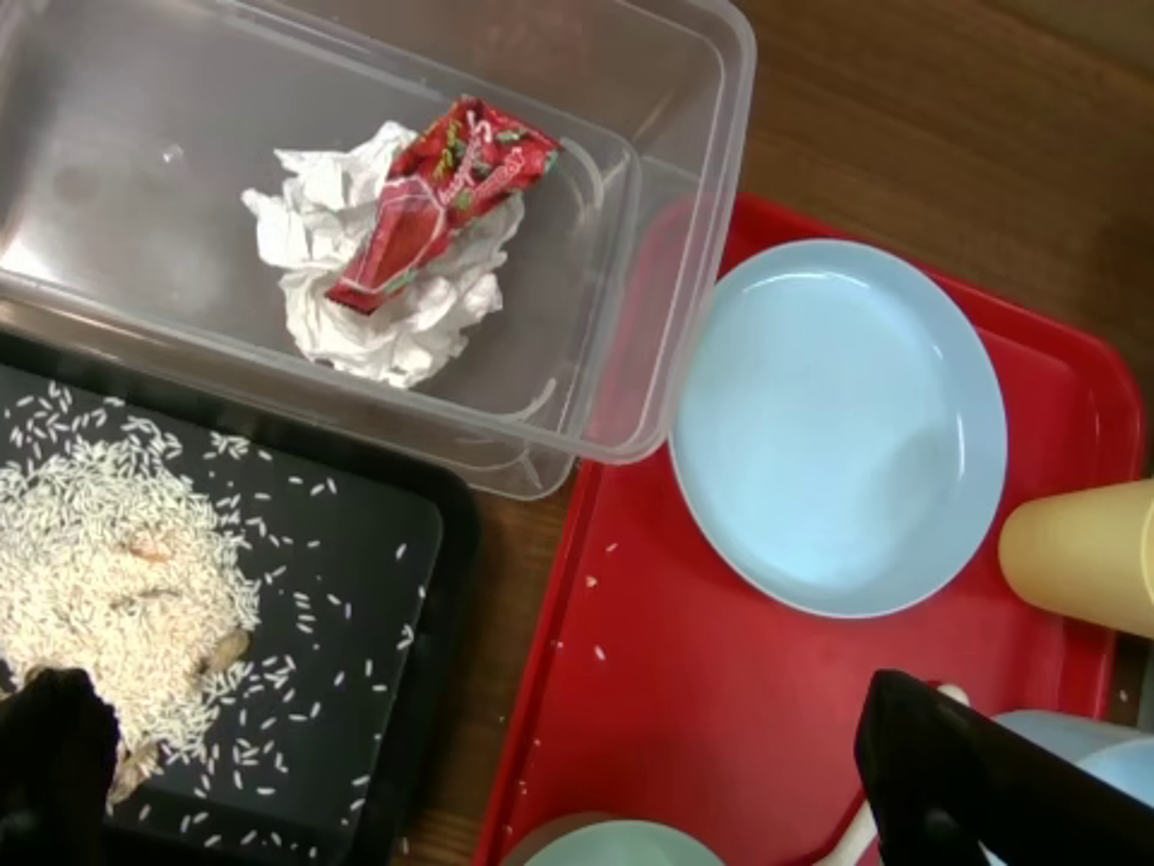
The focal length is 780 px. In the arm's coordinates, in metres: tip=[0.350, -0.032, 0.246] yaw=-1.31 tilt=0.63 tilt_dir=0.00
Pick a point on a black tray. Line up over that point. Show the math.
Black tray: at (378, 650)
Spot straight below the gripper: (375, 597)
Error right in the picture ≈ 0.002 m
Error up in the picture ≈ -0.022 m
Picture right, in the arm's axes = (cos(yaw), sin(yaw)) = (cos(-1.31), sin(-1.31)) = (0.258, -0.966)
Picture up, in the arm's axes = (-sin(yaw), cos(yaw)) = (0.966, 0.258)
Move = error right · picture right + error up · picture up = 0.002 · (0.258, -0.966) + (-0.022) · (0.966, 0.258) = (-0.021, -0.008) m
Goal = tip + move = (0.350, -0.032) + (-0.021, -0.008) = (0.329, -0.040) m
Length of the move = √((-0.021)² + (-0.008)²) = 0.022 m
Lined up before moving (within 0.02 m)? 0.022 ≥ 0.02, so no
